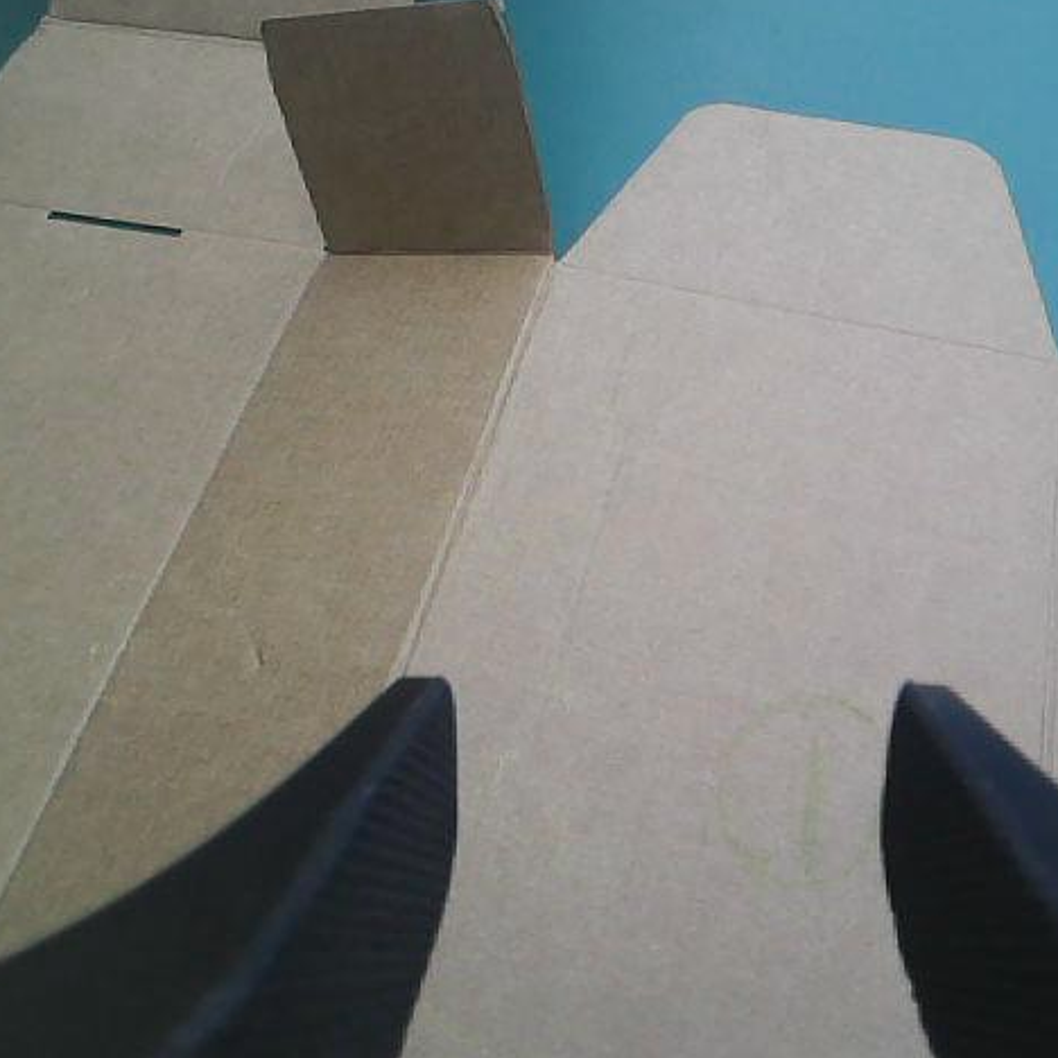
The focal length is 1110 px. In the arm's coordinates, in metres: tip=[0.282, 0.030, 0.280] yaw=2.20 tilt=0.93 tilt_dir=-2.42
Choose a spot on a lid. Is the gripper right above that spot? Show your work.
Lid: pixel (796, 496)
Going straight down, the gripper lands at: (743, 997)
Offset right in the picture ≈ 0.021 m
Offset up in the picture ≈ 0.147 m
Picture right, in the arm's axes = (cos(yaw), sin(yaw)) = (cos(2.20), sin(2.20)) = (-0.589, 0.808)
Picture up, in the arm's axes = (-sin(yaw), cos(yaw)) = (-0.808, -0.589)
Move = offset right × picture right + offset up × picture up = 0.021 × (-0.589, 0.808) + 0.147 × (-0.808, -0.589) = (-0.131, -0.070) m
New position = tip + move = (0.282, 0.030) + (-0.131, -0.070) = (0.151, -0.040) m
Length of the move = √((-0.131)² + (-0.070)²) = 0.149 m
Lined up (within 0.02 m)? 0.149 ≥ 0.02, so no
